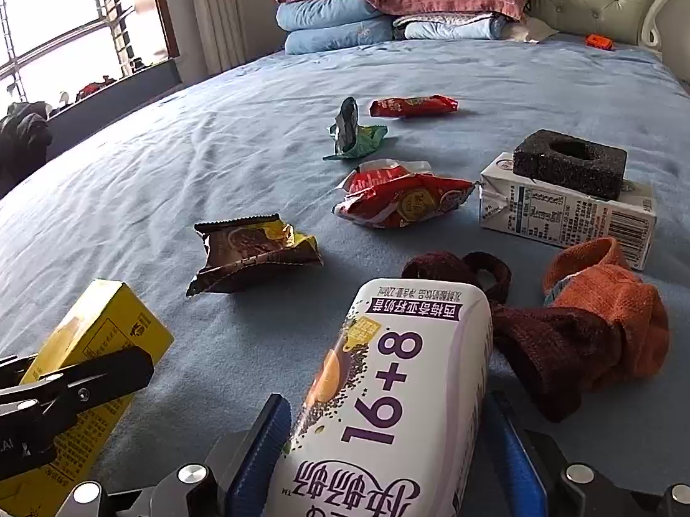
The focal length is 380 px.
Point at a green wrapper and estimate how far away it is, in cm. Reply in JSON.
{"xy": [354, 135], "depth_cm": 32.1}
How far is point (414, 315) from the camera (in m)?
0.115
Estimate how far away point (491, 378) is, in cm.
15.3
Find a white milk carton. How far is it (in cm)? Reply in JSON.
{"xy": [565, 216], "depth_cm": 19.8}
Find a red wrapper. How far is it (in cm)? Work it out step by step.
Position in the image: (403, 197)
Edge pixels: (347, 194), (470, 194)
Size in pixels = 470 - 347 = 123 px
True size ≈ 7.1 cm
Distance = focal length · true size / size in pixels = 380 · 7.1 / 123 = 21.9 cm
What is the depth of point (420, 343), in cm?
10.8
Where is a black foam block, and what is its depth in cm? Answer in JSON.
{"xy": [571, 160], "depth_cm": 18.7}
